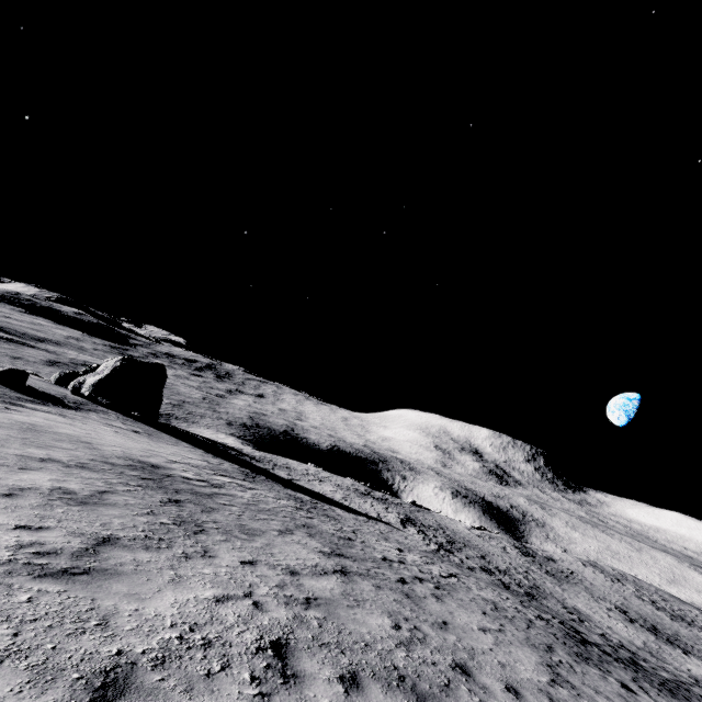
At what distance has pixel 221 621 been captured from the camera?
196 inches

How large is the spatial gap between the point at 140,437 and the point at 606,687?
2718 cm

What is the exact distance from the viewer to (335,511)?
28.3 meters

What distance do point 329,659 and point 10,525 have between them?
5.66 meters

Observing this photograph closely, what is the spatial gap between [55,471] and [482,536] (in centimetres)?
5201

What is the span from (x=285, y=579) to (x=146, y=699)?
502 centimetres

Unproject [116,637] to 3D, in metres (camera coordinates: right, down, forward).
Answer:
(-2.57, 3.15, 3.86)

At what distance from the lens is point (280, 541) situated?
11.1 meters

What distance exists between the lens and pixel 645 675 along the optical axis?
1404 centimetres

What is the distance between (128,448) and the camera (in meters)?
18.6

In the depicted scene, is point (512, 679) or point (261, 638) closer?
point (261, 638)

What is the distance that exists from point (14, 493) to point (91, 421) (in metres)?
19.2

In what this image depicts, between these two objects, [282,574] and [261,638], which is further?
[282,574]

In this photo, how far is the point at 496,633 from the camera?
10273mm

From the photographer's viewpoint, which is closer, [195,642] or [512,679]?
[195,642]

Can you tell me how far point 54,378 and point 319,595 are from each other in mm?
51192

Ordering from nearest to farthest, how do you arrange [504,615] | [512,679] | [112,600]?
[112,600] < [512,679] < [504,615]

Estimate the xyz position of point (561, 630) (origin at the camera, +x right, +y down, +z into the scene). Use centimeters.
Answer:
(962, 1279, 1608)

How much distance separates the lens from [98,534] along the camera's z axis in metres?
6.76

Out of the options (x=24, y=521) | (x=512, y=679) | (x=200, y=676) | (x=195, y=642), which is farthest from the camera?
(x=512, y=679)

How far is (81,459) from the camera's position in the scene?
41.6 ft

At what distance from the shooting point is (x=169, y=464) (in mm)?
18172

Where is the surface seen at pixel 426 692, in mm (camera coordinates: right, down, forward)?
(1114, 5065, 5203)
